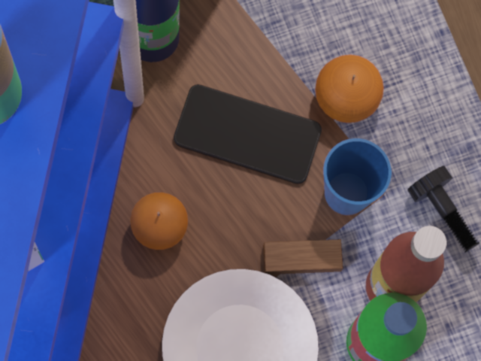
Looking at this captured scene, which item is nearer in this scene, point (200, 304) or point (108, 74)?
point (108, 74)

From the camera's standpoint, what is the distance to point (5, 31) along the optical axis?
3.295 ft

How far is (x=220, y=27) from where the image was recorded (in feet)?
5.137

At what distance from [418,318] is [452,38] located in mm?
371

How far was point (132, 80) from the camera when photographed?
144.8 centimetres

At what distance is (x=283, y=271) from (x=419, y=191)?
0.168 meters

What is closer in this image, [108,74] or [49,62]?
[49,62]

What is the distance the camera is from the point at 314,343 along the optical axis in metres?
1.464

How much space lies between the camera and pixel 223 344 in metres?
1.474

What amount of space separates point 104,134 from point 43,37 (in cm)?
51.0

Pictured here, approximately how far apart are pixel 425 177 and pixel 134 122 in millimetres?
322

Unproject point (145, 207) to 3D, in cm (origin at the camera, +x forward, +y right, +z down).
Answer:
(145.7, -9.9, 2.9)

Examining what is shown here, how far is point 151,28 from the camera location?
145.1 cm

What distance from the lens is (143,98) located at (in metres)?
1.529

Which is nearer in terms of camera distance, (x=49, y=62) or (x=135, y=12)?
(x=49, y=62)

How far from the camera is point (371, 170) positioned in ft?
4.879

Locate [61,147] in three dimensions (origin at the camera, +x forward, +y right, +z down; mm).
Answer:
(1245, -160, -30)

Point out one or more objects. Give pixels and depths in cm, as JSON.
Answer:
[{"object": "cup", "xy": [355, 175], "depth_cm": 152.5}, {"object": "block", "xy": [303, 256], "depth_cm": 148.4}]
